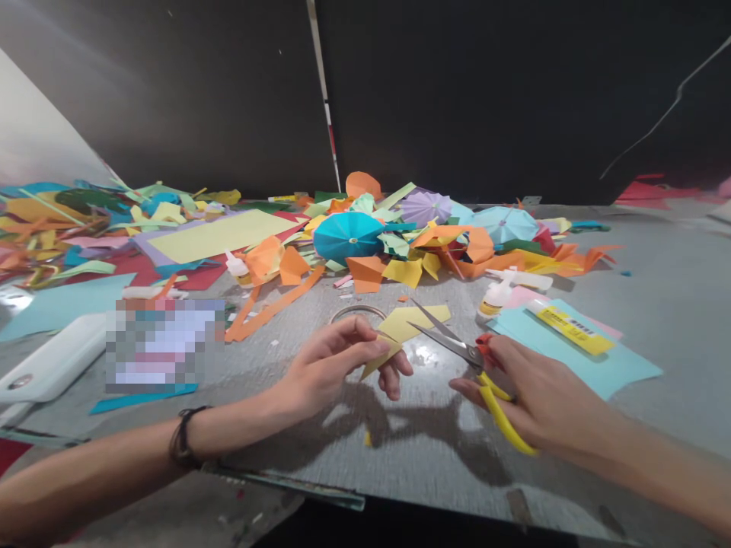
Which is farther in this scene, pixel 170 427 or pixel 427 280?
pixel 427 280

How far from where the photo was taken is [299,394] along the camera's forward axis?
0.635ft

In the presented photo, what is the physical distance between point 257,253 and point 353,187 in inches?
16.38

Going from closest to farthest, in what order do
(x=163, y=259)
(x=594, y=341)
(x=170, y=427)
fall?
(x=170, y=427), (x=594, y=341), (x=163, y=259)

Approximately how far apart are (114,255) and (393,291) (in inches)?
25.11

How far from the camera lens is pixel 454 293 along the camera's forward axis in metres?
0.42

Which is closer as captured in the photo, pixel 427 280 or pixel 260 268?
pixel 260 268

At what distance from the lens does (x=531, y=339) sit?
331 mm

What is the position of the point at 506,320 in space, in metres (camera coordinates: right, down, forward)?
(0.205, 0.090, 0.361)

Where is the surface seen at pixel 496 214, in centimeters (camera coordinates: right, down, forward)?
(28.0, -17.2, 52.7)

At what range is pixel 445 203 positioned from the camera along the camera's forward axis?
1.868ft

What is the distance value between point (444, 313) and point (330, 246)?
246mm

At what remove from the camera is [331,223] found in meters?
0.45

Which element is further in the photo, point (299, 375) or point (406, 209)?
point (406, 209)

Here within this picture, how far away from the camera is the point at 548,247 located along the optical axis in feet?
1.71

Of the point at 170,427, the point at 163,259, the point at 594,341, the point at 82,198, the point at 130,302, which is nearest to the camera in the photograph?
the point at 170,427

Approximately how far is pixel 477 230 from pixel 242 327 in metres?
0.45

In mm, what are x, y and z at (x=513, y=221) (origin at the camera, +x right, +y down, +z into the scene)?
(308, -145, 510)

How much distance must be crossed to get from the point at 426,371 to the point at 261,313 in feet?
0.87

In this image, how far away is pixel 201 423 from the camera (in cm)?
20.5

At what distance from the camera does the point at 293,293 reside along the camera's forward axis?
43.0cm

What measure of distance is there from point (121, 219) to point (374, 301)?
742 mm

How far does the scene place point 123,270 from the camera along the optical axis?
51.8 cm
